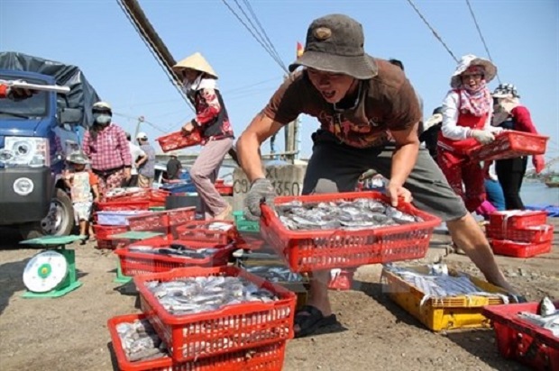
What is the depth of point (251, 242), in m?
4.480
